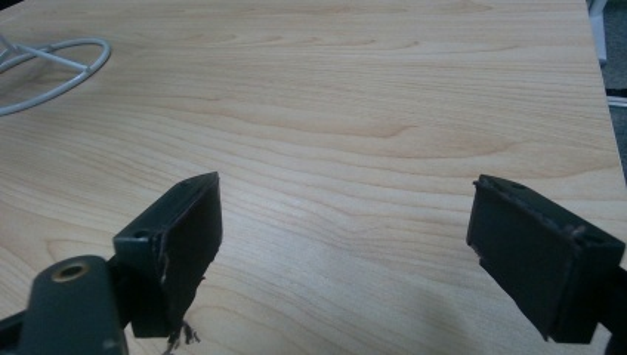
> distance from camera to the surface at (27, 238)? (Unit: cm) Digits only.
16.6
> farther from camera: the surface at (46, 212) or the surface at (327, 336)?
surface at (46, 212)
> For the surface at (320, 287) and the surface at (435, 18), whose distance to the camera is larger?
surface at (435, 18)
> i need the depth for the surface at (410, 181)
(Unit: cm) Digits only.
15.1
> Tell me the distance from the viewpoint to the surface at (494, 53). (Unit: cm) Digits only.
21.2
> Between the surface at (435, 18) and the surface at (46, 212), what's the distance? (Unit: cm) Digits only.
30.1
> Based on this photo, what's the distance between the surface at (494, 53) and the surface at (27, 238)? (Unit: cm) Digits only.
29.6
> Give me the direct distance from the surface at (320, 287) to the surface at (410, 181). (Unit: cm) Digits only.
6.5
